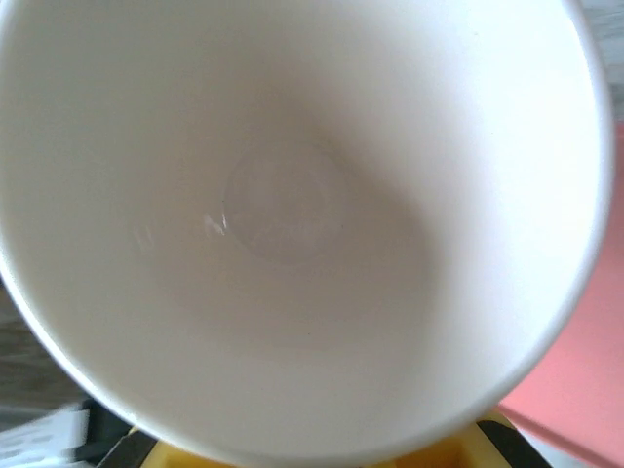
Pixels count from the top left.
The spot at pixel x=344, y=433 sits 5 cm from the camera.
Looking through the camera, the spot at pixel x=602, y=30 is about 38 cm away.
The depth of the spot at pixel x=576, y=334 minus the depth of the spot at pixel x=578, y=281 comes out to 23 cm.
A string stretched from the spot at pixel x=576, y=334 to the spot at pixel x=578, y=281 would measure 29 cm.
